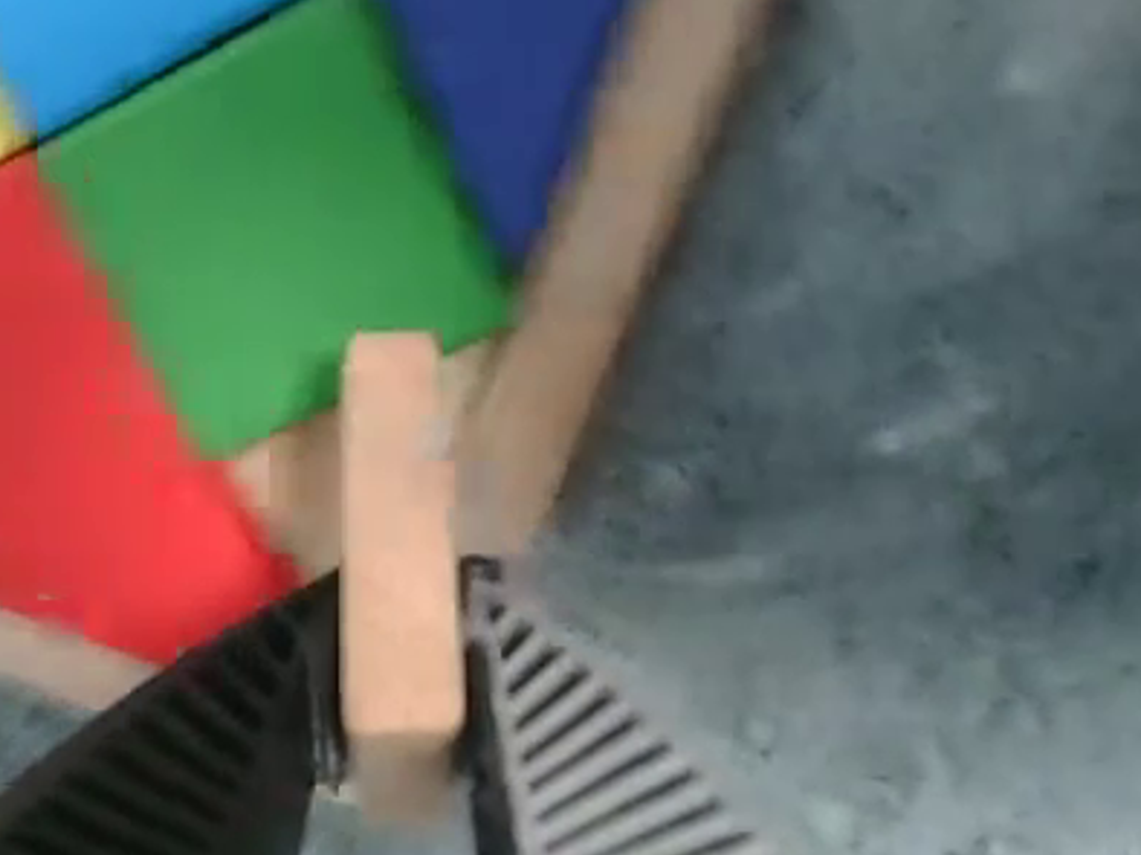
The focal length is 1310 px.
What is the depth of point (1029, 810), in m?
0.143
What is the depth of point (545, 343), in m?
0.128
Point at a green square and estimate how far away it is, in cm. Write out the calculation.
Location: (264, 204)
Opposite edges: (114, 299), (439, 146)
Size in pixels = √((439 - 114)² + (299 - 146)²) = 359 px
Physical size ≈ 3.6 cm
Depth = focal length × physical size / size in pixels = 1310 × 3.6 / 359 = 13.1 cm
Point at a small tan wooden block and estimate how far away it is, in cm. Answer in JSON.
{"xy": [403, 673], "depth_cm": 11.0}
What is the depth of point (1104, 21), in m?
0.116
